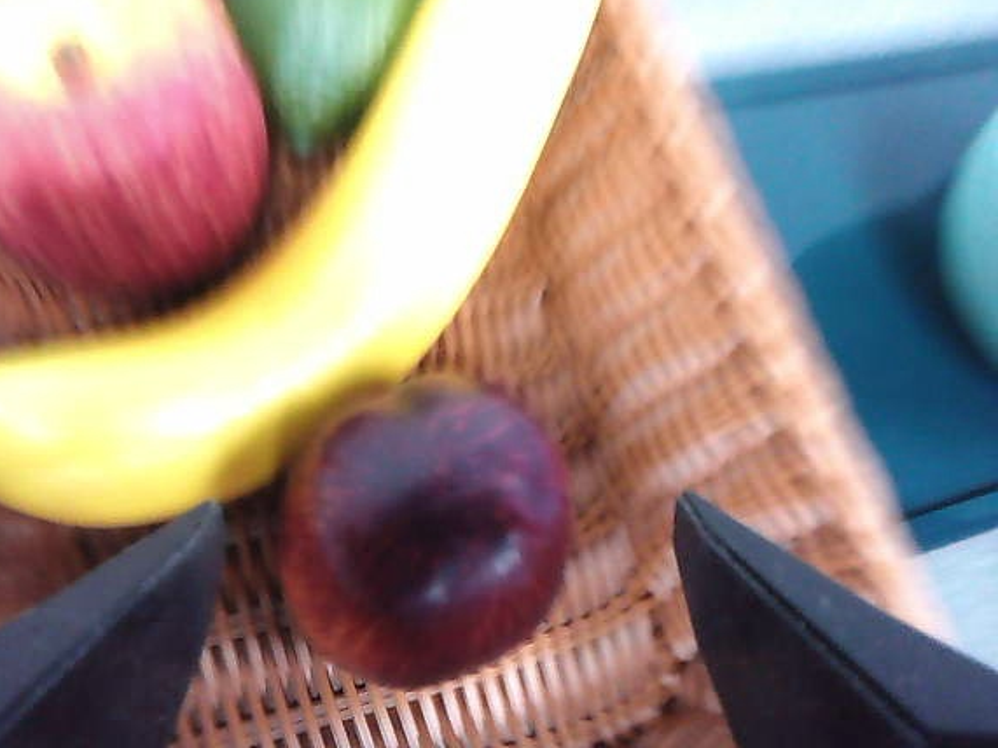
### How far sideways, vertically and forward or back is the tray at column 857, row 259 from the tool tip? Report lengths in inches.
5.2 inches to the right, 0.0 inches up and 5.9 inches forward in the hand's frame.

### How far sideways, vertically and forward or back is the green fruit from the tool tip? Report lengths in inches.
1.3 inches to the left, 3.0 inches up and 4.3 inches forward in the hand's frame.

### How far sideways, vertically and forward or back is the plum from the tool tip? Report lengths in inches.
0.2 inches to the left, 0.5 inches down and 0.6 inches forward in the hand's frame.

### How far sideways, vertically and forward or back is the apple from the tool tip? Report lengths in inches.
3.0 inches to the left, 2.3 inches up and 2.4 inches forward in the hand's frame.

